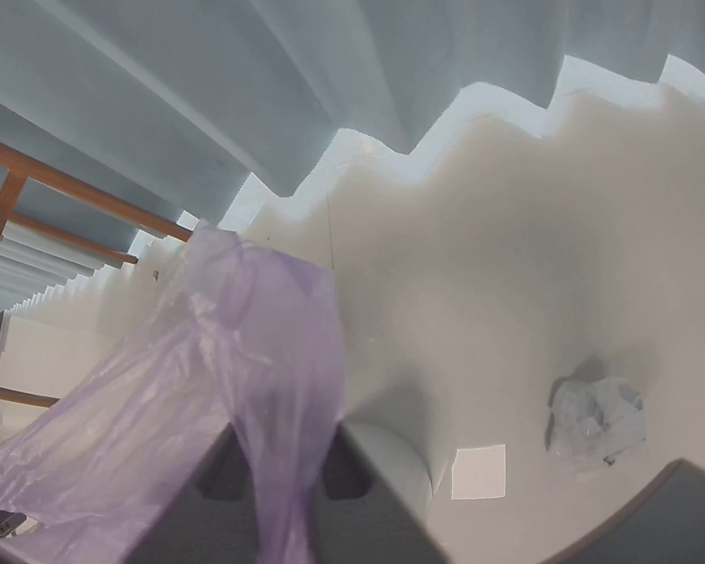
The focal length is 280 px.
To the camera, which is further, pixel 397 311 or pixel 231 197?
pixel 231 197

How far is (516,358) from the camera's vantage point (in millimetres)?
321

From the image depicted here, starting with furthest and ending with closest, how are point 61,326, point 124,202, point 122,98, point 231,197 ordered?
point 61,326, point 231,197, point 124,202, point 122,98

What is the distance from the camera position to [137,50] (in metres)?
0.18

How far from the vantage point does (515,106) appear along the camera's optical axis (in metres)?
0.36

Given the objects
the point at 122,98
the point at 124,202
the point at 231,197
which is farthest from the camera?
the point at 231,197

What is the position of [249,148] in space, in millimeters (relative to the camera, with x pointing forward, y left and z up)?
(355, 140, 188)

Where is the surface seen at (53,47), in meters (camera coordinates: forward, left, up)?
(0.140, 0.334, 0.270)

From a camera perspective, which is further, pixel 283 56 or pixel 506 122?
pixel 506 122

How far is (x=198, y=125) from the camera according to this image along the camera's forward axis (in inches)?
11.68

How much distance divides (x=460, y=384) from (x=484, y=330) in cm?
6.9

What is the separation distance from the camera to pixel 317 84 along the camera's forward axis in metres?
0.33

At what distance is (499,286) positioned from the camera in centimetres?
34.1

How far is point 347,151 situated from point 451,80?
19.5 centimetres

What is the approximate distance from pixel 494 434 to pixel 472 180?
31.3 cm

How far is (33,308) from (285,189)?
5.812 feet

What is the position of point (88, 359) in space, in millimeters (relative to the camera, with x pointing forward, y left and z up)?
(635, 792, -272)

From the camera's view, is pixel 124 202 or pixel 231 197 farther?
pixel 231 197

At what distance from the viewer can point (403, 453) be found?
0.33 m

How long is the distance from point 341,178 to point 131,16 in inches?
13.93

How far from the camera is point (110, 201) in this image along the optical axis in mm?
328

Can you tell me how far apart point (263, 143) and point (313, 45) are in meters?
0.15

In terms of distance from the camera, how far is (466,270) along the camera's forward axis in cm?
35.5
